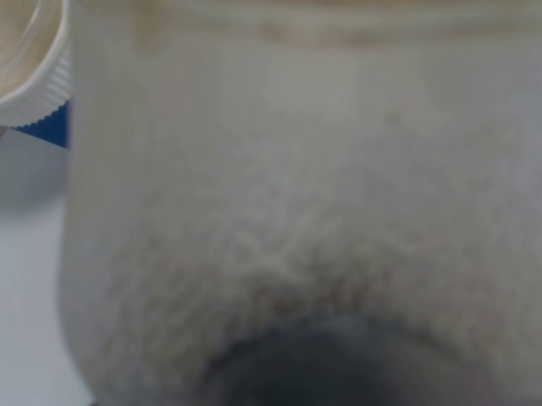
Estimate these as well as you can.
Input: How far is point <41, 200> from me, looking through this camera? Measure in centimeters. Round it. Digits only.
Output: 29
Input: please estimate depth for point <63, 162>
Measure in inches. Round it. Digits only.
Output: 12
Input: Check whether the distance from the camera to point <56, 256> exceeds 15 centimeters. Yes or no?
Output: Yes
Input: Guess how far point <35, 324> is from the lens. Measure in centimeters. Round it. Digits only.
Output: 27
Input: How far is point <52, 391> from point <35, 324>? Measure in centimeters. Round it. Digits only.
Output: 4
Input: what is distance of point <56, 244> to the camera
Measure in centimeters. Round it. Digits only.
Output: 28
